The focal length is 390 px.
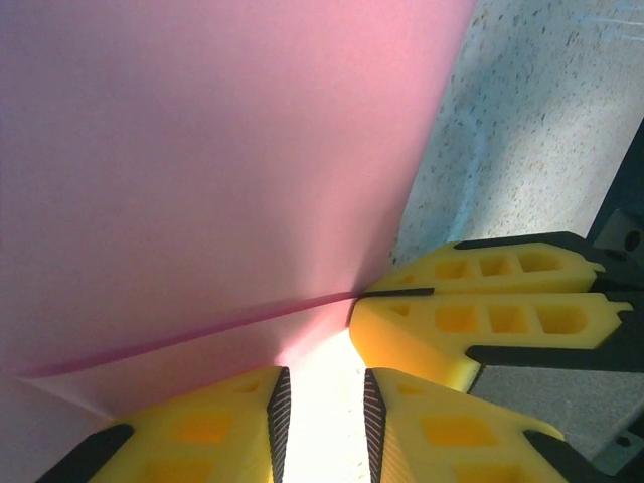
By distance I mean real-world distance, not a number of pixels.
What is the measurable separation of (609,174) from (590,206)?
0.05 m

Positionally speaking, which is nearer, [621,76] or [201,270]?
[201,270]

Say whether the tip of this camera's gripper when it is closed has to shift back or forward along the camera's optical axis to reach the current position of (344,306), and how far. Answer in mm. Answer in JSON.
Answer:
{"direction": "forward", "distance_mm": 21}

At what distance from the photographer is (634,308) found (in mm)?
87

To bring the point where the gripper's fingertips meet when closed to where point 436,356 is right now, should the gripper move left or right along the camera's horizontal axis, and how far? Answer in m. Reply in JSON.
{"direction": "right", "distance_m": 0.025}

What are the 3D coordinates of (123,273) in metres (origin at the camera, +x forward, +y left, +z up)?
(0.060, 0.031, -0.005)

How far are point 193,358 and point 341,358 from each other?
0.06 m

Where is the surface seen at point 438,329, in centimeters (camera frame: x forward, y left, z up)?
(9.4, -2.8, -2.1)

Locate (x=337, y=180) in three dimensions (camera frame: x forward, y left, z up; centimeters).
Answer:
(8.9, -0.4, 1.4)

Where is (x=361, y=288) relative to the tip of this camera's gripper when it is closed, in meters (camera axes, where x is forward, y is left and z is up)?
(0.025, -0.011, 0.020)

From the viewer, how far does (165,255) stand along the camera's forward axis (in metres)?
0.06

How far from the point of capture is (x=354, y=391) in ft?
0.48

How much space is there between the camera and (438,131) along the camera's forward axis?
11.4 centimetres

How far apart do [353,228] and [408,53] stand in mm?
43

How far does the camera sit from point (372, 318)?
0.351 feet

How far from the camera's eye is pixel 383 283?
0.12 meters

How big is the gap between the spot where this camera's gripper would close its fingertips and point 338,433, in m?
0.07

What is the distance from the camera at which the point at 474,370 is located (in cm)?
8.3

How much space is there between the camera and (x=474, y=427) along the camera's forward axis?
0.07m

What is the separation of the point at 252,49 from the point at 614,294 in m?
0.10

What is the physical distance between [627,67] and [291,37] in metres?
0.31

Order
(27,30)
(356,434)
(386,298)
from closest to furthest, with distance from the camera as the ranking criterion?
(27,30) → (386,298) → (356,434)

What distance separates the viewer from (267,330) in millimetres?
92

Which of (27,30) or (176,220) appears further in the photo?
(176,220)

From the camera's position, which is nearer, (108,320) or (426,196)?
(108,320)

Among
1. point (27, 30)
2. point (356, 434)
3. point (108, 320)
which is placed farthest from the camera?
point (356, 434)

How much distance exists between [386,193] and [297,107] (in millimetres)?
43
